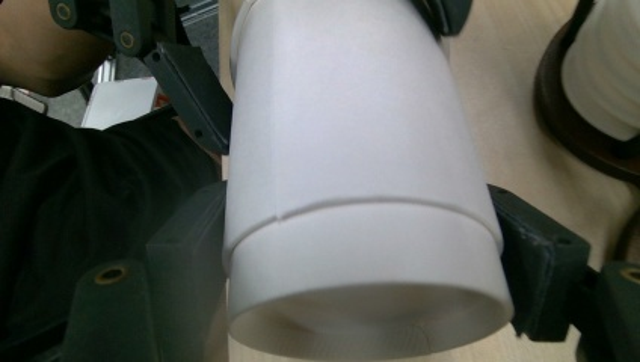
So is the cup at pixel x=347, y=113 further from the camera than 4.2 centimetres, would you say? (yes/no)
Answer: Yes.
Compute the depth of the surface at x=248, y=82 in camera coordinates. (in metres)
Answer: It's 0.077 metres away.
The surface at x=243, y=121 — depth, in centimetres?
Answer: Somewhere near 7.3 centimetres.
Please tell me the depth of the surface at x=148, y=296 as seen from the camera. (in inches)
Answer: 2.2 inches.
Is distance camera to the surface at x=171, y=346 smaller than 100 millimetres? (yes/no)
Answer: Yes.
